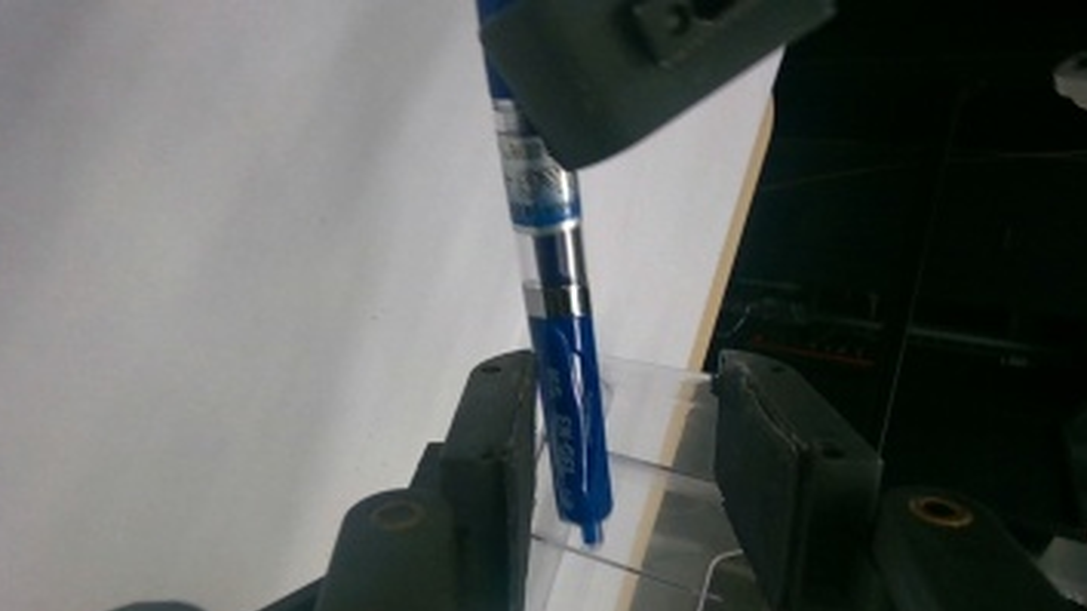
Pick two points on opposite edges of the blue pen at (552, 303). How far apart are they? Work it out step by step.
True size ≈ 1.1 cm
Endpoints: (525, 308), (588, 298)
Size in the image = √((588 - 525)² + (308 - 298)²) = 64 px
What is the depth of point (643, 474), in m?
0.27
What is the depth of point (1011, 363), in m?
1.88
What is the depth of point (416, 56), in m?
0.19
